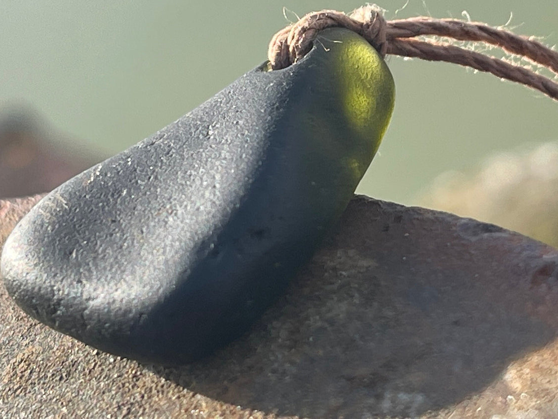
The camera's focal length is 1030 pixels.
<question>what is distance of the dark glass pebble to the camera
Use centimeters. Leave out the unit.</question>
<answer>6.6</answer>
